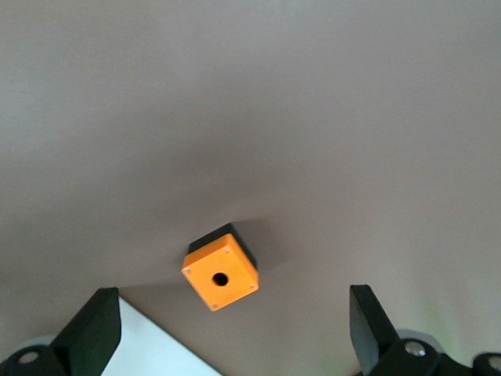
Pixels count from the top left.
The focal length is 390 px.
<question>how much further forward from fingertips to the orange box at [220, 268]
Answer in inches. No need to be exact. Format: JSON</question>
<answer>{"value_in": 13}</answer>
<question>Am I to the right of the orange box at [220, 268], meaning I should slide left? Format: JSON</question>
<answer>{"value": true}</answer>
